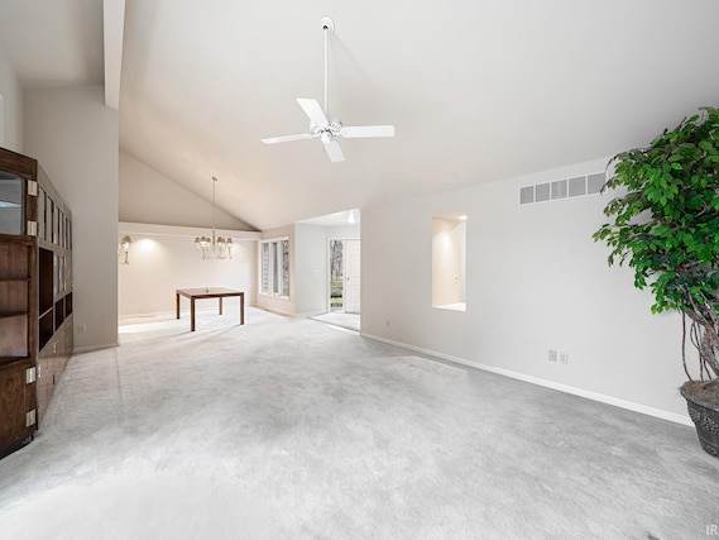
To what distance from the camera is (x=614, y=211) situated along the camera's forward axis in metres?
3.05

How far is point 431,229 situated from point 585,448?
312 centimetres

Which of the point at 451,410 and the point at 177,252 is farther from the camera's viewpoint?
the point at 177,252

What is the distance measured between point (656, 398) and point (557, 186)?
2.13 meters

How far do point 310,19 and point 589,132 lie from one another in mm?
2616

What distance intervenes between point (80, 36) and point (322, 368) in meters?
4.82

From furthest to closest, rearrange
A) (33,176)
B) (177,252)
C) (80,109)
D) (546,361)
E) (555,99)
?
1. (177,252)
2. (80,109)
3. (546,361)
4. (555,99)
5. (33,176)

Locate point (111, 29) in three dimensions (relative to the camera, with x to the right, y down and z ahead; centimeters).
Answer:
(-235, -227, 317)

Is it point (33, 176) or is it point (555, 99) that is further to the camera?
point (555, 99)

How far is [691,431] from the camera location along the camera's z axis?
9.51 ft

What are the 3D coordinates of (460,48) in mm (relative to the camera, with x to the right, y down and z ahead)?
(775, -1717, 2755)

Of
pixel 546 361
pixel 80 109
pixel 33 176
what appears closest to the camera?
pixel 33 176

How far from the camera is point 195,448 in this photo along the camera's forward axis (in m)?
2.40

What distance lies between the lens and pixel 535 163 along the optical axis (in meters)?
3.78

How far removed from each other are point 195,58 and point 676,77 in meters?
4.38

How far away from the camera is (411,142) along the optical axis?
402cm

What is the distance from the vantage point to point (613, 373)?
3.41 m

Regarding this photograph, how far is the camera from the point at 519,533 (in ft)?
5.73

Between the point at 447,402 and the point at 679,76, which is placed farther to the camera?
the point at 447,402

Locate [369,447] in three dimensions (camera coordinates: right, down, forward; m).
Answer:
(0.06, 1.26, 2.49)

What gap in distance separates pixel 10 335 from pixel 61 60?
12.4 ft

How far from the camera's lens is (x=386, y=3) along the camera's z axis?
8.45ft

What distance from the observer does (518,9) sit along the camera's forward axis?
238 centimetres
